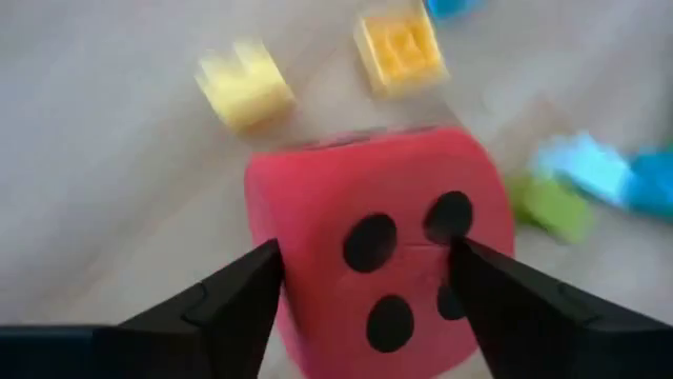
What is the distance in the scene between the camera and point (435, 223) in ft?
0.331

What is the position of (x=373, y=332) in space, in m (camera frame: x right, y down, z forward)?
(0.010, 0.040, 0.097)

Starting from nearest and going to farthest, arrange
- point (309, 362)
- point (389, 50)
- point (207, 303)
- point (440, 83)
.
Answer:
point (207, 303) < point (309, 362) < point (389, 50) < point (440, 83)

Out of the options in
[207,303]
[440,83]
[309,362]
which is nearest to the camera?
[207,303]

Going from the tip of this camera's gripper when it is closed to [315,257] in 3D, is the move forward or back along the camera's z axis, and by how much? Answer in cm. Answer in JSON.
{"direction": "back", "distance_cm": 2.1}

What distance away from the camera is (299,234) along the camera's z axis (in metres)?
0.088

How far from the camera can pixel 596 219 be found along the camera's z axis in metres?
0.200

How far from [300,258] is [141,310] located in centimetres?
13.1

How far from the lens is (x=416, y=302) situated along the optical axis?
102 millimetres

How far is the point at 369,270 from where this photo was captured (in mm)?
94

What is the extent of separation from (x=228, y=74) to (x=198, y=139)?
42 millimetres

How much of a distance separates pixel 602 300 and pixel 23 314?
23.2 cm

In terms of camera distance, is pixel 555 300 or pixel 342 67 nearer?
pixel 555 300

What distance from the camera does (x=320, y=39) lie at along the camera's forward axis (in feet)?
0.565

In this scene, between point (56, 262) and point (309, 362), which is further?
point (56, 262)

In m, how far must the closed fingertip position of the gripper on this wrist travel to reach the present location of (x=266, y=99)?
0.085

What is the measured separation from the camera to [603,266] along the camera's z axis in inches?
8.01

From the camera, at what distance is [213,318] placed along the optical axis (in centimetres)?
6.0

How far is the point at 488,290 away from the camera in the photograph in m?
0.086

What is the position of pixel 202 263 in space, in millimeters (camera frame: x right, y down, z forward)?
(-70, 36, 174)

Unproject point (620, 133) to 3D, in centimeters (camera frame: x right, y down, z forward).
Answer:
(16.5, -3.5, 19.7)

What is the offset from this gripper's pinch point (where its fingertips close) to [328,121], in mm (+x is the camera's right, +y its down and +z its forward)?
(-16, -56, 67)

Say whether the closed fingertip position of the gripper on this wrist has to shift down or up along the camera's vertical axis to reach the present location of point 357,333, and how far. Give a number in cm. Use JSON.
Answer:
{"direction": "down", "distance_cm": 2.0}

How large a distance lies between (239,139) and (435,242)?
113 mm

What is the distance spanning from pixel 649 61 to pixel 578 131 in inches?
2.30

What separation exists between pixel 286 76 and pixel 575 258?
0.196 m

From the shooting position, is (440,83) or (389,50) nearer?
(389,50)
